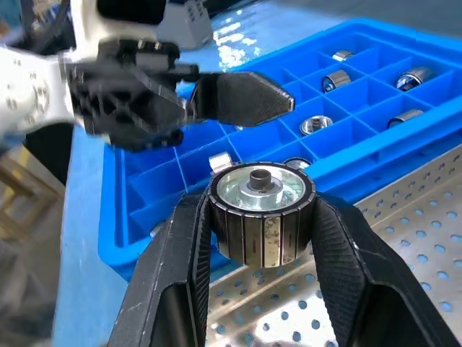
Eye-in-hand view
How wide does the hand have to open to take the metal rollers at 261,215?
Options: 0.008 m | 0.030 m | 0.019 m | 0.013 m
0.030 m
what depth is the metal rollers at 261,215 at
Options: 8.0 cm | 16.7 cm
8.0 cm
